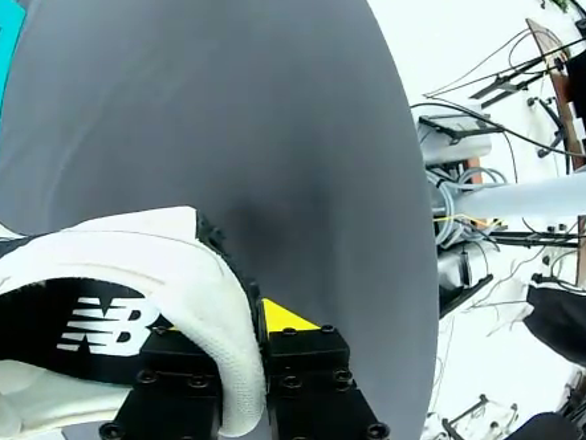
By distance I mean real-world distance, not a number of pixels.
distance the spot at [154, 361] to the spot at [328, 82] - 36 cm
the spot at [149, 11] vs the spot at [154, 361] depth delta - 23 cm
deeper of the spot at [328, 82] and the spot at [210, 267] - The spot at [328, 82]
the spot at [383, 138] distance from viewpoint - 35 cm
